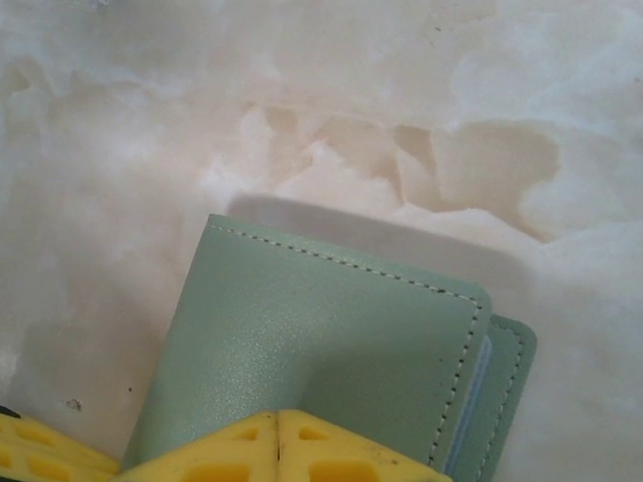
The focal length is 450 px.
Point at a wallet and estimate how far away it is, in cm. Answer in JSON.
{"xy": [390, 351], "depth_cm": 9.0}
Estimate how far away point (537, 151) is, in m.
0.109
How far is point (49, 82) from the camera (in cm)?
14.8
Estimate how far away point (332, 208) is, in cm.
12.0
